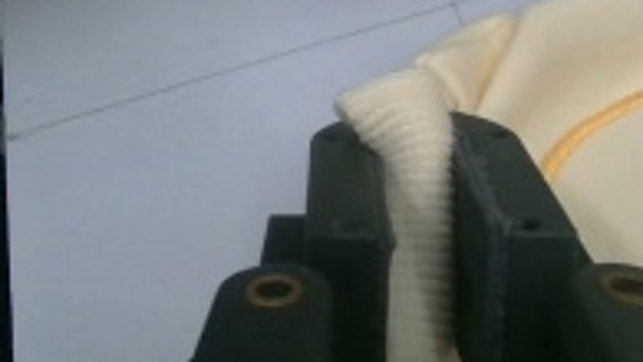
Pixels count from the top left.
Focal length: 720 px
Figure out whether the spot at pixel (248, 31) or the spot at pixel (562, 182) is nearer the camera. spot at pixel (562, 182)
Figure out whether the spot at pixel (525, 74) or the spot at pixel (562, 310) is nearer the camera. spot at pixel (562, 310)
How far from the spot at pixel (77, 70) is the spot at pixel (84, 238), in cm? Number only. 4
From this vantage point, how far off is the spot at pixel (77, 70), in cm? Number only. 17
